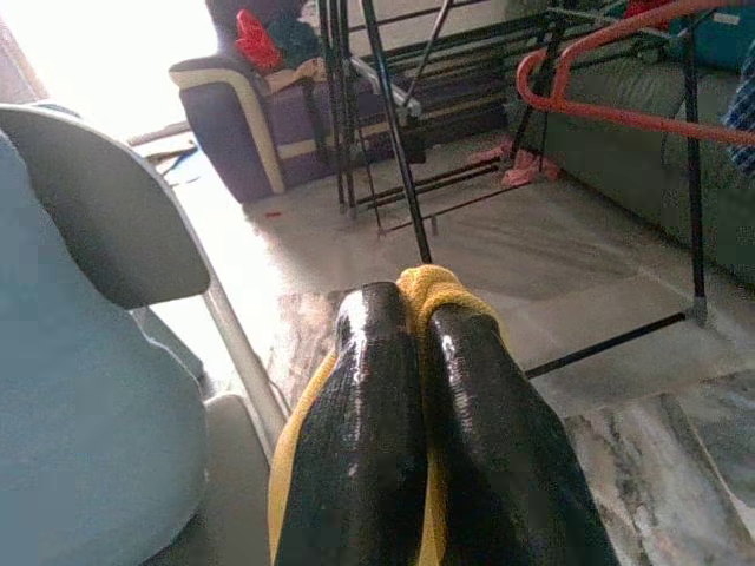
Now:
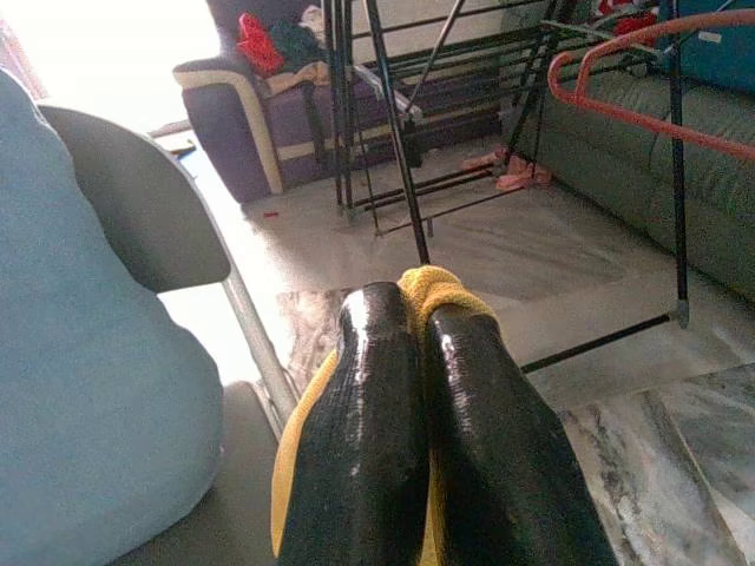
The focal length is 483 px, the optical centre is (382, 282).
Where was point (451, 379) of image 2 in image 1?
on the gripper
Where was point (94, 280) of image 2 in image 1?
[55, 297]
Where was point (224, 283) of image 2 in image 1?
[205, 295]
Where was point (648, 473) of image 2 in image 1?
[666, 482]
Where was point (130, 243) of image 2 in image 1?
[100, 255]
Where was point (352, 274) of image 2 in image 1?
[355, 274]
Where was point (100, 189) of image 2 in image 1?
[65, 197]
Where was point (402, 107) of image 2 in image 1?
[400, 102]
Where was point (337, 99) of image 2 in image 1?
[336, 95]
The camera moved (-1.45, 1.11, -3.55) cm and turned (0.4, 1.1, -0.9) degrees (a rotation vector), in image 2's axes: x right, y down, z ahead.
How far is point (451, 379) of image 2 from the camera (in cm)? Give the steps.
In image 1: it moves with the camera, so can't triangulate
Depth ≈ 6.7 cm
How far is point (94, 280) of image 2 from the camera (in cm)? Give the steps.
In image 1: (55, 297)
Lens distortion: small
With the camera's turn undone = (55, 297) rotated by (-0.4, -1.1, 0.9) degrees = (41, 295)
Disparity in x = 41 − 94 = -53 px
Pixels from centre = 41 − 382 = -341 px
Depth = (focal length × move right − pixels from centre × move ahead) ÷ disparity = (483 × (-1.45) − (-341) × (-3.55)) ÷ (-53) = (-700.35 − 1210.55) ÷ (-53) = -1910.9 ÷ (-53) = 36.1 cm
